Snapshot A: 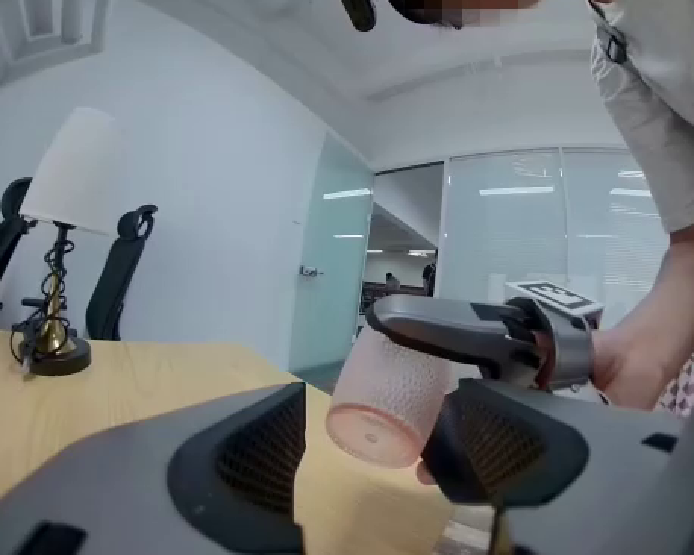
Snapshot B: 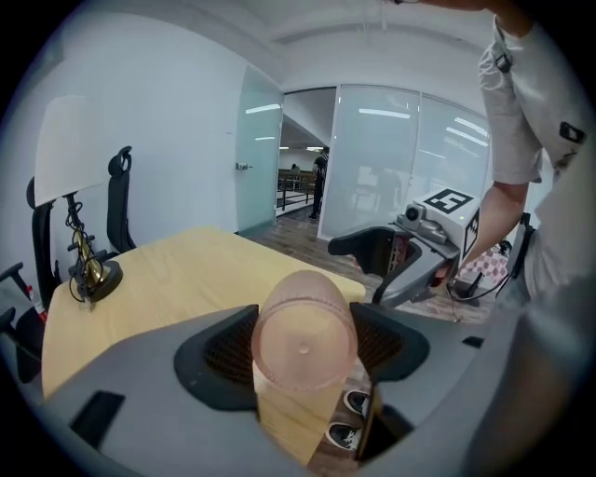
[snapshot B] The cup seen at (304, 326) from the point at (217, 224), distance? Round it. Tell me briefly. It comes to 1.8 metres.
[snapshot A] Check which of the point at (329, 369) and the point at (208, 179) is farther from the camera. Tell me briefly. The point at (329, 369), by depth.
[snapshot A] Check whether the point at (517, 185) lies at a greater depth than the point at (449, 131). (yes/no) no
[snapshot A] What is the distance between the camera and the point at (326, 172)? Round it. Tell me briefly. Roughly 2.1 metres from the viewpoint.
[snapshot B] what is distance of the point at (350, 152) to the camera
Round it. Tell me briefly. The point at (350, 152) sits about 1.6 metres away.
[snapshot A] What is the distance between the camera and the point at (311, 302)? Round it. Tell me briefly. 2.0 metres from the camera.
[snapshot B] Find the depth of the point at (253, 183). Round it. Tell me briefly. The point at (253, 183) sits about 1.8 metres away.
